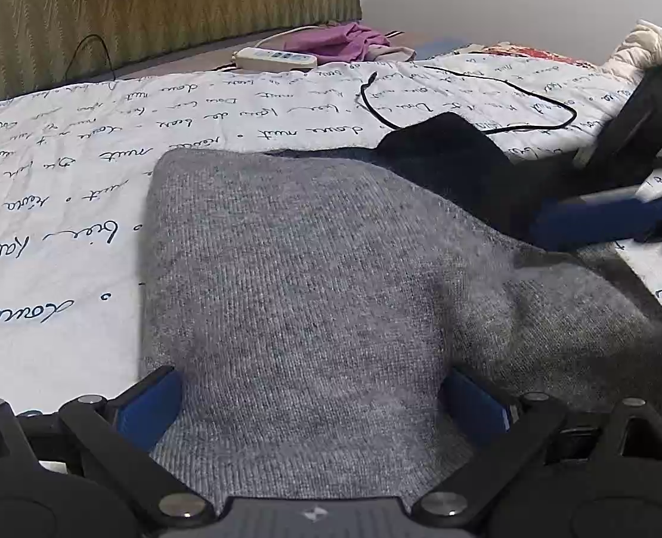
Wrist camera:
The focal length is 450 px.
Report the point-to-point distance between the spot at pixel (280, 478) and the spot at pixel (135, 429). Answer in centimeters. 3.9 centimetres
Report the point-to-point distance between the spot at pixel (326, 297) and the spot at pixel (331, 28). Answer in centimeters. 96.7 centimetres
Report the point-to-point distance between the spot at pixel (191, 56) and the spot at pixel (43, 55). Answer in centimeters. 43.6 centimetres
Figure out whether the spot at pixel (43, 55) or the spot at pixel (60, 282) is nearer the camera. The spot at pixel (60, 282)
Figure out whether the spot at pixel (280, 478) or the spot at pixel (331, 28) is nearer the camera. The spot at pixel (280, 478)
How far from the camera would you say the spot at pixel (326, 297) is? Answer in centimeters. 14.7 centimetres
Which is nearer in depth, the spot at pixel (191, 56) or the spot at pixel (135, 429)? The spot at pixel (135, 429)
